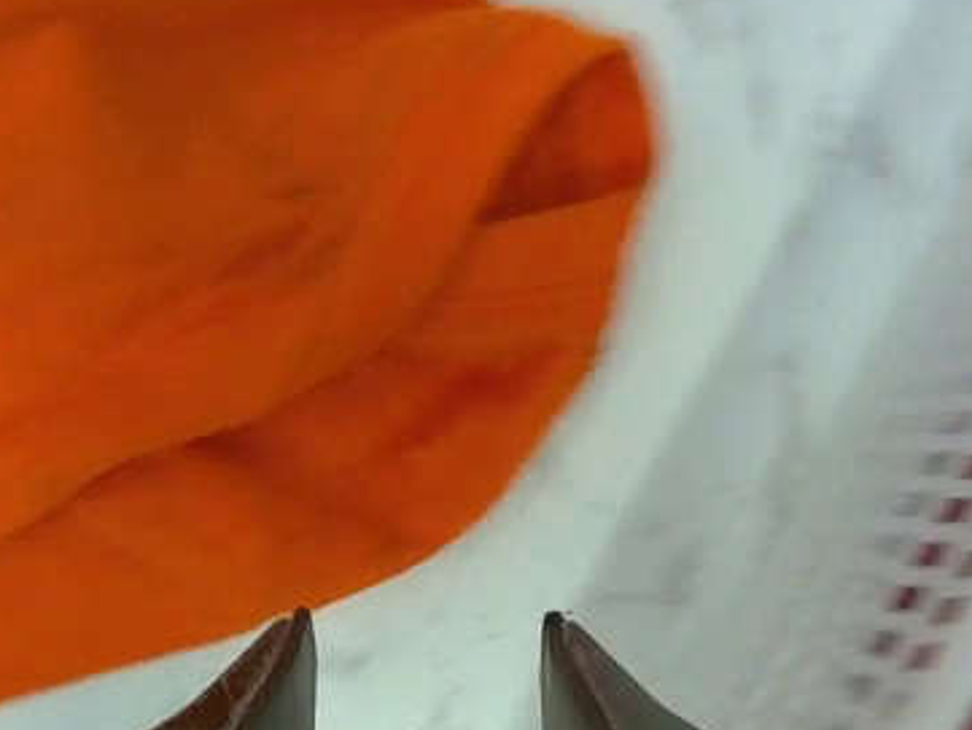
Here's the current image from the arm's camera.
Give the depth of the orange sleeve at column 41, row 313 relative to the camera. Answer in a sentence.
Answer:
I'd say 20.6cm.
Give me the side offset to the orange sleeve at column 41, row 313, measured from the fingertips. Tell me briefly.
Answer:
Roughly 7.5cm left.
